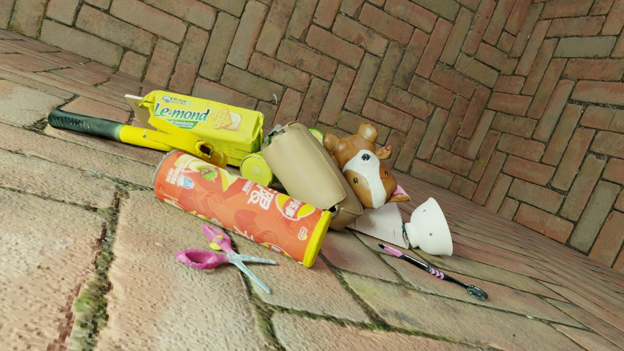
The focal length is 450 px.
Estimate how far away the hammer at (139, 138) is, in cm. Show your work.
Edge pixels: (49, 113), (225, 156)
Real size across the view ≈ 26.7 cm
Apparent size = √((225 - 49)² + (156 - 113)²) = 181 px
Depth = focal length · real size / apparent size = 450 · 26.7 / 181 = 66.4 cm
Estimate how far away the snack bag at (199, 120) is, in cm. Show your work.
Edge pixels: (137, 103), (264, 132)
Real size across the view ≈ 25.7 cm
Apparent size = √((264 - 137)² + (132 - 103)²) = 130 px
Depth = focal length · real size / apparent size = 450 · 25.7 / 130 = 89.0 cm
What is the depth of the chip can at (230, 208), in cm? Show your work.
Edge pixels: (155, 172), (323, 241)
Real size across the view ≈ 22.4 cm
Apparent size = √((323 - 155)² + (241 - 172)²) = 182 px
Depth = focal length · real size / apparent size = 450 · 22.4 / 182 = 55.4 cm
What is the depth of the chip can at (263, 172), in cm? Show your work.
Edge pixels: (240, 174), (322, 138)
Real size across the view ≈ 18.0 cm
Apparent size = √((322 - 240)² + (174 - 138)²) = 90 px
Depth = focal length · real size / apparent size = 450 · 18.0 / 90 = 90.0 cm
